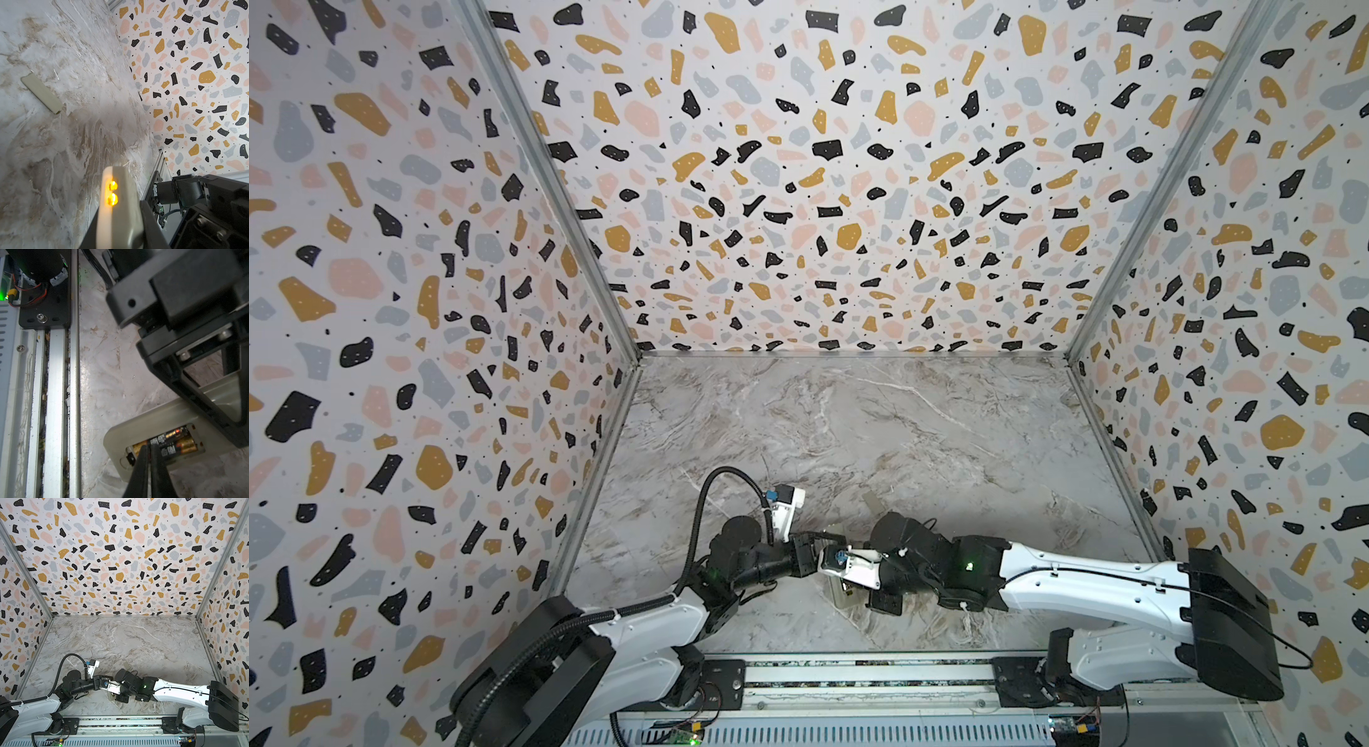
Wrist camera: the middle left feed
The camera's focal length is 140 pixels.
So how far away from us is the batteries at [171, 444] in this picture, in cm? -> roughly 10.0 cm
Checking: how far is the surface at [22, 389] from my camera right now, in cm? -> roughly 22.3 cm
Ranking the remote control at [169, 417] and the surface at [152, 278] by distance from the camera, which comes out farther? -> the remote control at [169, 417]
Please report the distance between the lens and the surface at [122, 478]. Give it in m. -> roughly 0.122 m
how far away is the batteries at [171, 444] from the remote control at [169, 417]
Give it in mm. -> roughly 20 mm
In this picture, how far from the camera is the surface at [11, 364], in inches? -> roughly 9.1 in
